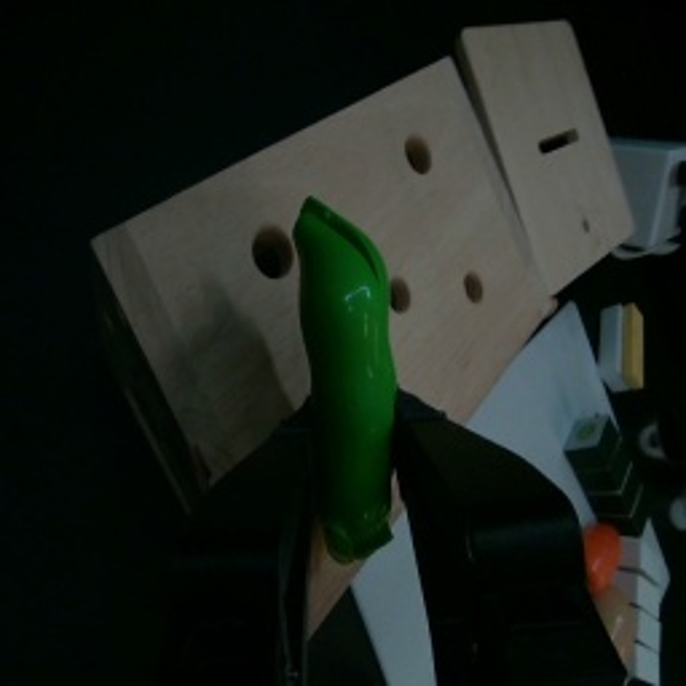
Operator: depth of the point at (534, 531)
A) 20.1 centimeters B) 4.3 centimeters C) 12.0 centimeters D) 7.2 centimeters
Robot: D
